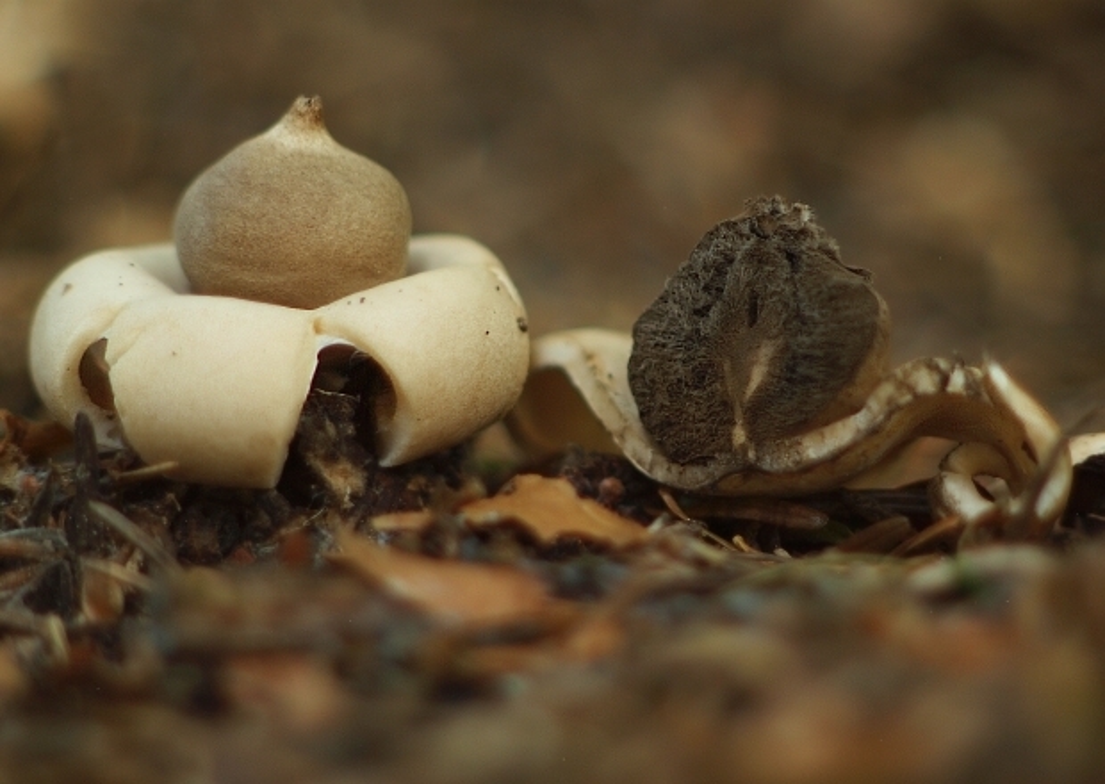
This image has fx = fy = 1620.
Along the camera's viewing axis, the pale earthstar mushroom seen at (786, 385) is 12.5 cm out.
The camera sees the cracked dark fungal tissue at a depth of 12.7 cm.
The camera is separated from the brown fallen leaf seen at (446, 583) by 10.4 cm.
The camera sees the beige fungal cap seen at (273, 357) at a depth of 11.9 cm.
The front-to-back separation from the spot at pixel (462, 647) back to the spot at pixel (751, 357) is 3.0 cm.
